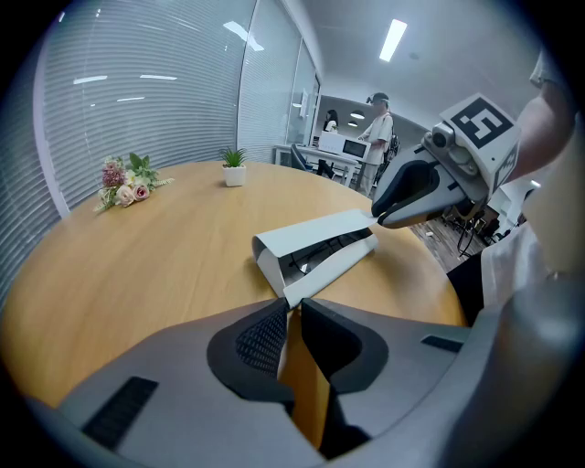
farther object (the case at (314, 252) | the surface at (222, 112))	the surface at (222, 112)
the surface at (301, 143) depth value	251.3 centimeters
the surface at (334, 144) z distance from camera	157.0 centimeters
